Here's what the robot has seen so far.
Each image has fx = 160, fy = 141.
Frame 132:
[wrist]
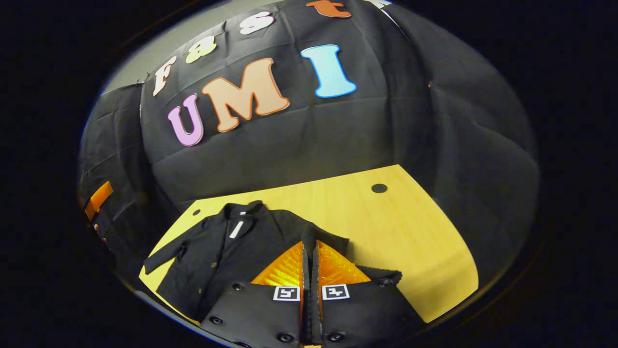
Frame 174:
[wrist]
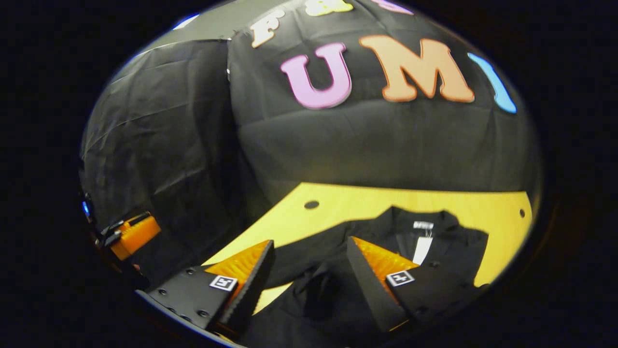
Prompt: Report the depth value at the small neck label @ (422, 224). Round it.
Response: 0.32 m.

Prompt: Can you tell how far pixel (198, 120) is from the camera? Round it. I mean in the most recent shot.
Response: 0.61 m.

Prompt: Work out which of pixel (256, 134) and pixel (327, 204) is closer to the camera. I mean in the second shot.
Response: Pixel (327, 204).

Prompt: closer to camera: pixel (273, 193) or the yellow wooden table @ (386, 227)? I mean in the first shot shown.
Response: The yellow wooden table @ (386, 227).

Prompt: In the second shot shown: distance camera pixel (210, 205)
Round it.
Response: 0.79 m.

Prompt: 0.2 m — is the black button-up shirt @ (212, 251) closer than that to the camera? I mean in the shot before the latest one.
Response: No.

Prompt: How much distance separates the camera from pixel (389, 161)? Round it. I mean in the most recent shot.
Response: 0.52 m.

